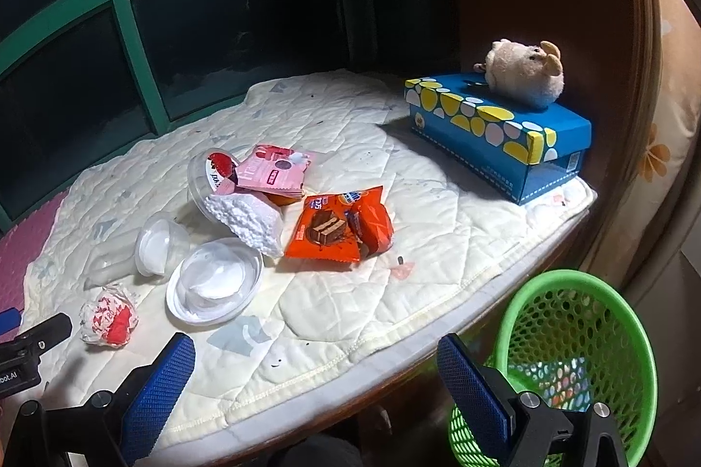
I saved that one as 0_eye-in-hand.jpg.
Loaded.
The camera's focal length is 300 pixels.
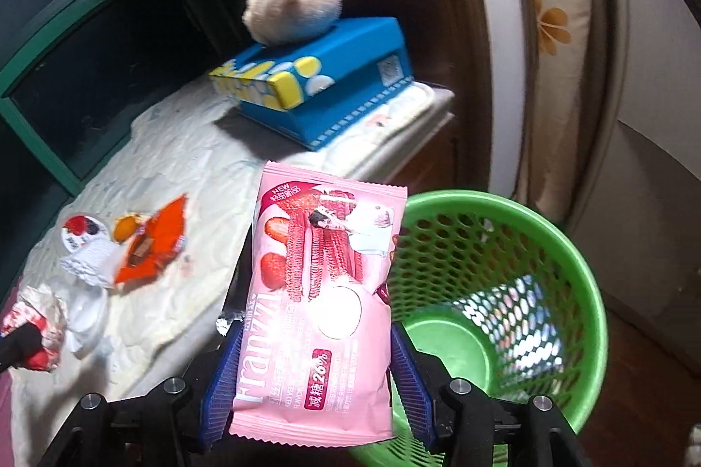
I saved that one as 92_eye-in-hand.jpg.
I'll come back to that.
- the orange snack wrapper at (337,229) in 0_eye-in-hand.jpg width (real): 0.09 m
